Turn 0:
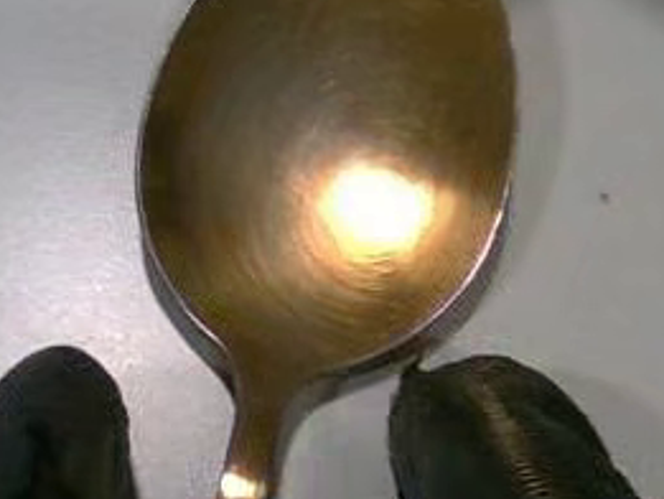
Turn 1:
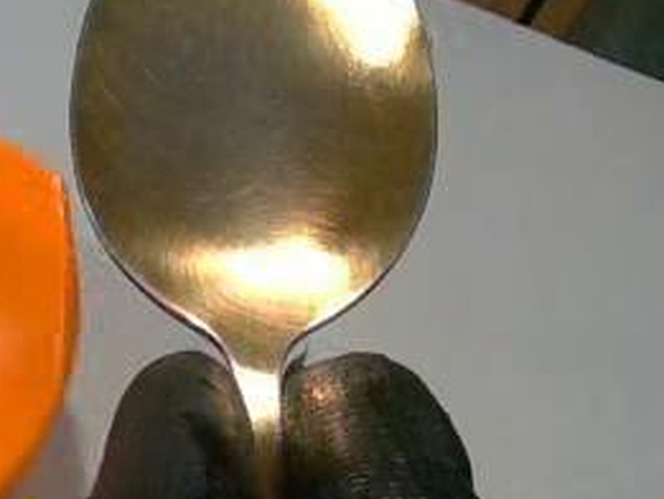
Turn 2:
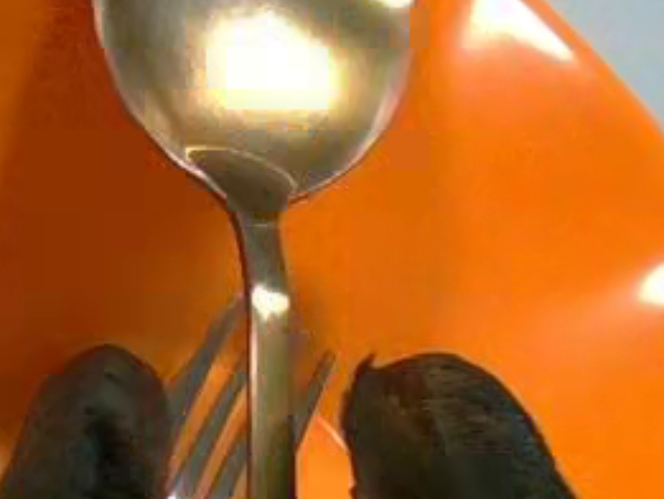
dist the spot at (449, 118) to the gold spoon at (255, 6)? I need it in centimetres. I'd say 4.2 centimeters.
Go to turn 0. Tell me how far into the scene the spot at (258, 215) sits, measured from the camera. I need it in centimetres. Around 11.9 centimeters.
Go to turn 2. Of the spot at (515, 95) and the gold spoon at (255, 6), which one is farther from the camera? The spot at (515, 95) is deeper.
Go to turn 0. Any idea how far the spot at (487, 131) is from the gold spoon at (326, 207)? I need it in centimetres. Best guess: 2.1 centimeters.
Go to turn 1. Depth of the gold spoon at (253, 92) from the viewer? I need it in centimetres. The gold spoon at (253, 92) sits about 12.0 centimeters away.
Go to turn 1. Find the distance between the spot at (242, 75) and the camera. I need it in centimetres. 12.0 centimeters or so.
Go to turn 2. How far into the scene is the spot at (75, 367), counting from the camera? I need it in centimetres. Roughly 9.1 centimeters from the viewpoint.
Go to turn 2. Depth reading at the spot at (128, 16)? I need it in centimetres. Roughly 11.6 centimeters from the viewpoint.
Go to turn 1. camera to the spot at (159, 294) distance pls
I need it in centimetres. Its depth is about 11.4 centimeters.
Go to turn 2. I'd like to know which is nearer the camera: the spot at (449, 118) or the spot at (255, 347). It looks like the spot at (255, 347) is nearer.
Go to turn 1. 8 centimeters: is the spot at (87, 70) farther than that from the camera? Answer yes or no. Yes
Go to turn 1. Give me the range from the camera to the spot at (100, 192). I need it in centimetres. Around 11.6 centimeters.
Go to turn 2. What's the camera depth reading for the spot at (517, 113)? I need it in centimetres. About 15.6 centimeters from the camera.
